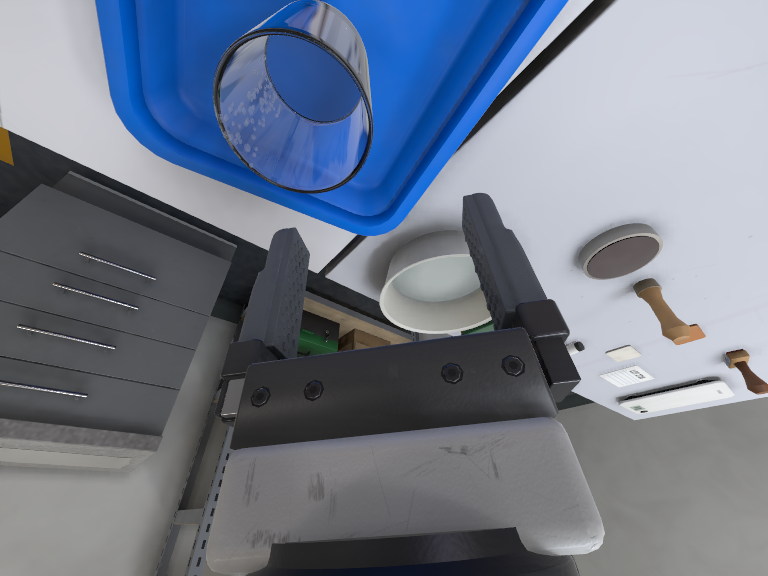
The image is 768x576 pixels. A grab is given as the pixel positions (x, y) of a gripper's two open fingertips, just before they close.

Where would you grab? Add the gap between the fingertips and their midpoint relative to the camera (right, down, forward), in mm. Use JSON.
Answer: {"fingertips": [[576, 268], [661, 229]], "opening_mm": 90, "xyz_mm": [279, -45, 360]}

